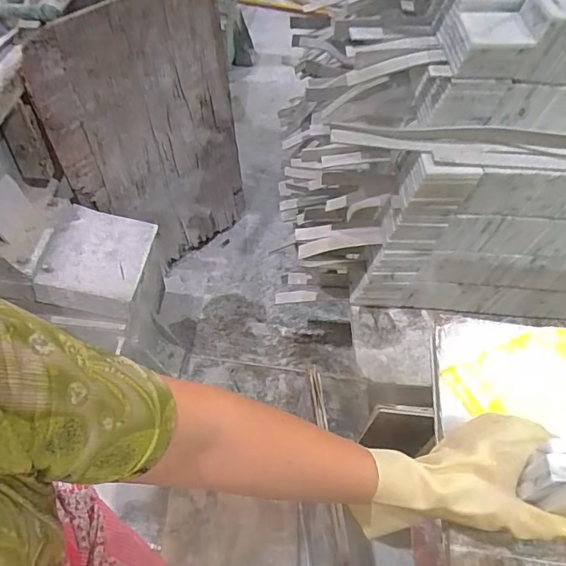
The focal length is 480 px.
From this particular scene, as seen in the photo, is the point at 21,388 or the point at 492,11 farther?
the point at 492,11

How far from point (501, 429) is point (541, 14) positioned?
0.760m

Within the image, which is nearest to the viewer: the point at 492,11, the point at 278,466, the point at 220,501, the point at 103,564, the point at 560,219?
the point at 278,466

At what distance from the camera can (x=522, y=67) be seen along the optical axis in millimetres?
880

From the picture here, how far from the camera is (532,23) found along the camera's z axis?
85.9cm

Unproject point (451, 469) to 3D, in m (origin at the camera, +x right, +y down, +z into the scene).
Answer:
(0.135, 0.151, 0.385)

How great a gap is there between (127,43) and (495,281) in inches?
39.85

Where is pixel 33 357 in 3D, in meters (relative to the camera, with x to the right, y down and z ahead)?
(-0.126, 0.038, 0.231)

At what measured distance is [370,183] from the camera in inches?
43.25

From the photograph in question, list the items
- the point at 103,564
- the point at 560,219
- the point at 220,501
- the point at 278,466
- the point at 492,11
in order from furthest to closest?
the point at 220,501, the point at 560,219, the point at 492,11, the point at 103,564, the point at 278,466

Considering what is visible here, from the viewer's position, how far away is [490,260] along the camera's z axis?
1096mm

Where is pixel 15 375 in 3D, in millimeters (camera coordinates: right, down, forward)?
(-129, 45, 220)

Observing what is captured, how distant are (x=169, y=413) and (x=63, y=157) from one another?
106.8 cm

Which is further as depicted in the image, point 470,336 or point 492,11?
point 492,11

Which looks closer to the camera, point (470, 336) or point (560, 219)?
point (470, 336)

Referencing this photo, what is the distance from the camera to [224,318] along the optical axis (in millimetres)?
1497

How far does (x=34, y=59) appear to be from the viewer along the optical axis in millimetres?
1027

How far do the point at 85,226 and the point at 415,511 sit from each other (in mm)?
1058

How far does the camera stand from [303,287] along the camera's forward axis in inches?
51.34

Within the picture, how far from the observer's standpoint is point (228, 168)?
1.596 meters

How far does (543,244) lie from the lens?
1.050 m

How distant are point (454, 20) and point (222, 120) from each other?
0.733 metres

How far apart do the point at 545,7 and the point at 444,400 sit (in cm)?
73.5
